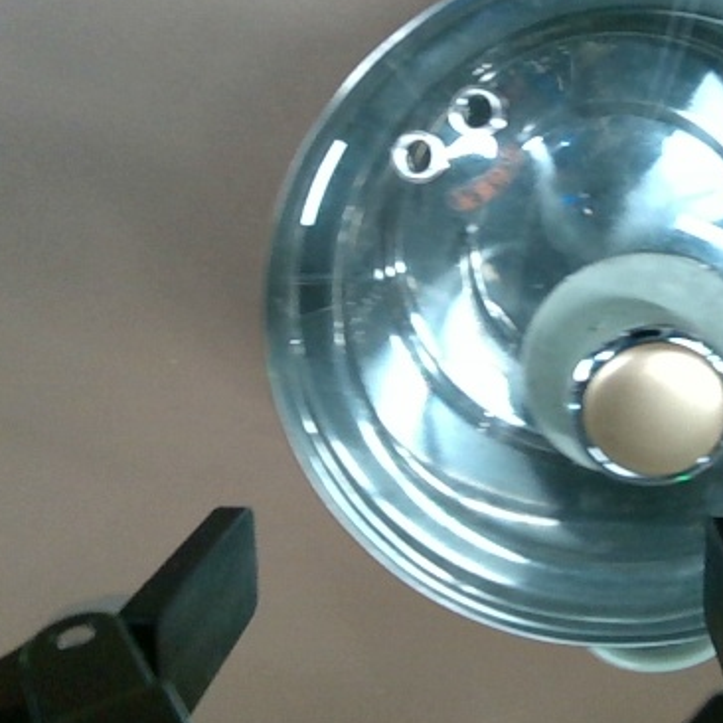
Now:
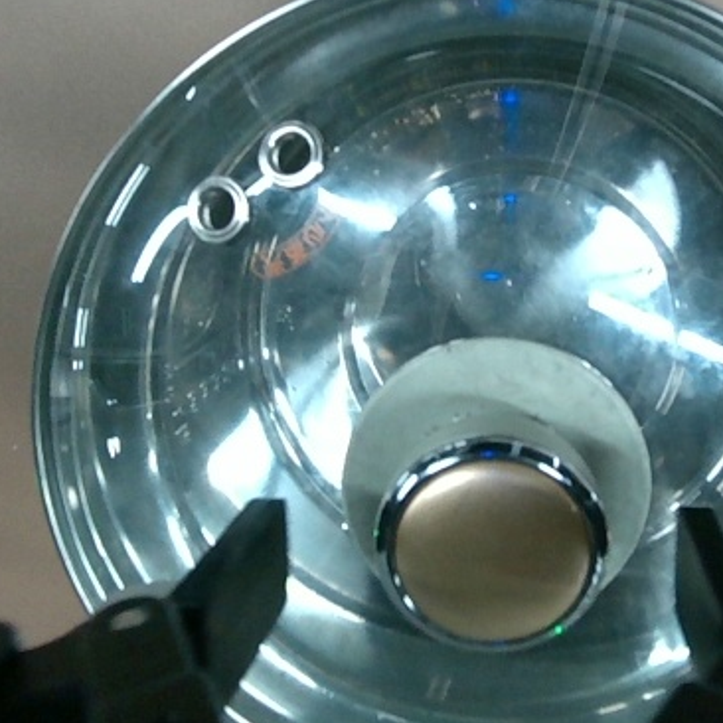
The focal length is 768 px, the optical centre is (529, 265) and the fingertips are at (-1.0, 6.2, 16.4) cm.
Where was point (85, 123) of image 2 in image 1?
[225, 77]
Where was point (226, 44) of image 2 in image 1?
[418, 21]
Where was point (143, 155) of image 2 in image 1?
[350, 112]
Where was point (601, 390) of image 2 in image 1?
out of view
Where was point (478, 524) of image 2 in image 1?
[646, 389]
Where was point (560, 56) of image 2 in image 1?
[659, 13]
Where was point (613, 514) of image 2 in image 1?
out of view
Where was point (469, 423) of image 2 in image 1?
[629, 318]
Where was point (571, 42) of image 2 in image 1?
[681, 8]
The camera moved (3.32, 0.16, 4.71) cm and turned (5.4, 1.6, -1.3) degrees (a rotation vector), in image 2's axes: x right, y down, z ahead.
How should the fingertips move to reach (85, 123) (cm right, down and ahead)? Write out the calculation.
Same point in image 1: (225, 77)
Lens distortion: small
With the camera's turn undone = (225, 77) rotated by (-5.4, -1.6, 1.3) degrees = (209, 144)
Disparity in x = 209 - 85 = 124 px
Pixels from centre = 209 - 529 = -320 px
Depth = (focal length × move right - pixels from centre × move ahead) / disparity = (768 × 3.32 - (-320) × 4.71) / 124 = (2549.76 - (-1507.2)) / 124 = 4056.96 / 124 = 32.7 cm
Right of the camera ≈ -19.1 cm
Down from the camera ≈ -6.1 cm
From the fingertips = (right, down, depth) - fingertips = (-19.1, -6.1, 32.7) - (-1.0, 6.2, 16.4) = (-18.1, -12.3, 16.3) cm
Would closing now pinch that exact spot? no
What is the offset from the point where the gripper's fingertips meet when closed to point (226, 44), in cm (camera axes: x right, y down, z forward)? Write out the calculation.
Same point in image 1: (418, 21)
Lens distortion: small
With the camera's turn undone = (418, 21) rotated by (-5.4, -1.6, 1.3) degrees = (404, 95)
Disparity in x = 404 - 226 = 178 px
Pixels from centre = 404 - 529 = -125 px
Depth = (focal length × move right - pixels from centre × move ahead) / disparity = (768 × 3.32 - (-125) × 4.71) / 178 = (2549.76 - (-588.75)) / 178 = 3138.51 / 178 = 17.6 cm
Right of the camera = (x - centre x) × depth / focal length = (226 - 529) × 17.6 / 768 = -6.9 cm
Down from the camera = (y - centre y) × depth / focal length = (44 - 265) × 17.6 / 768 = -5.1 cm
From the fingertips = (right, down, depth) - fingertips = (-6.9, -5.1, 17.6) - (-1.0, 6.2, 16.4) = (-5.9, -11.3, 1.2) cm
Would closing now pinch that exact spot? no
